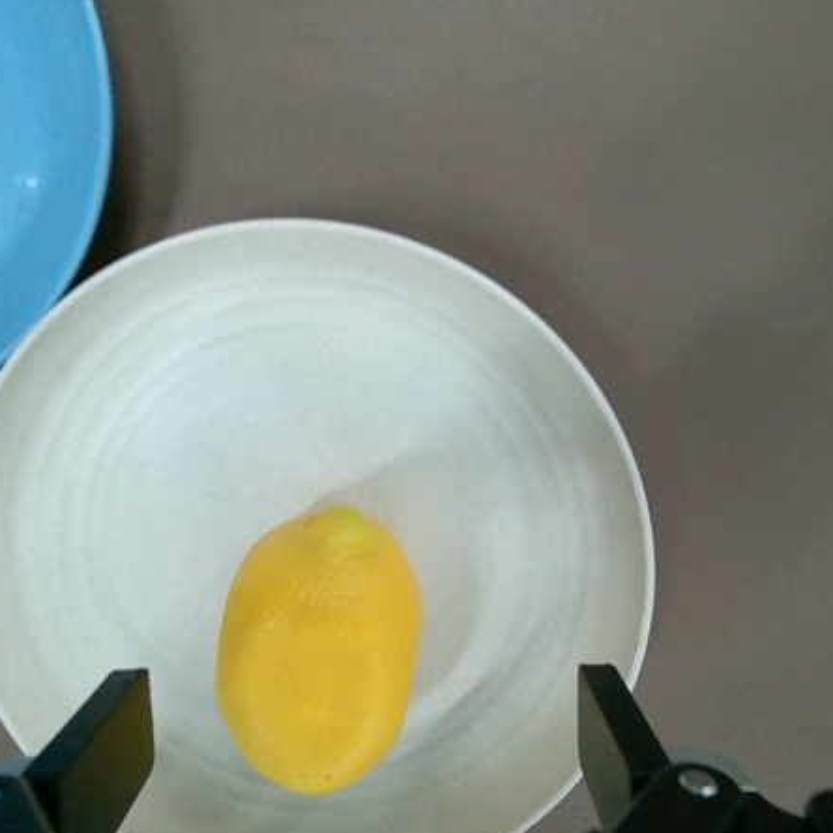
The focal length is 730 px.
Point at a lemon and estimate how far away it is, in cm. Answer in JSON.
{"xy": [319, 644], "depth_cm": 19.0}
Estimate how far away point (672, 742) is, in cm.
26.0
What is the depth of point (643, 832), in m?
0.092
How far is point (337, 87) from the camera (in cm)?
23.5
